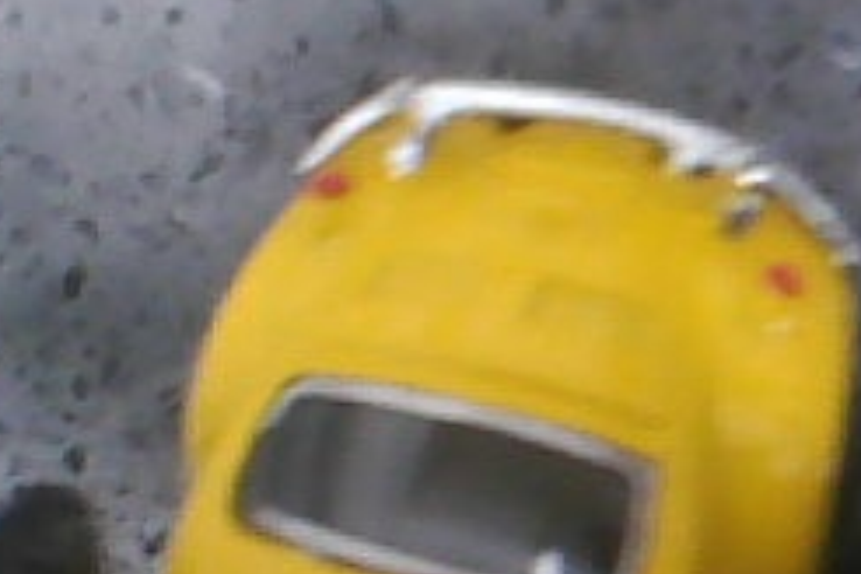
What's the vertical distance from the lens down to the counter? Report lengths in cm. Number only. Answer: 12.6
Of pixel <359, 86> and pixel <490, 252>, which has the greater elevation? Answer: pixel <490, 252>
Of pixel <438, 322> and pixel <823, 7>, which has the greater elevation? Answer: pixel <438, 322>
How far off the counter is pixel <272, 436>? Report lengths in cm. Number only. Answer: 4.1
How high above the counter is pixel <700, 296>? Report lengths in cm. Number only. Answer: 2.3
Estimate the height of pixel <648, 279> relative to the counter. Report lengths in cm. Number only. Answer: 2.5
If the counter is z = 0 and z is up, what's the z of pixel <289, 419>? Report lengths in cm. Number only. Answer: 4.0
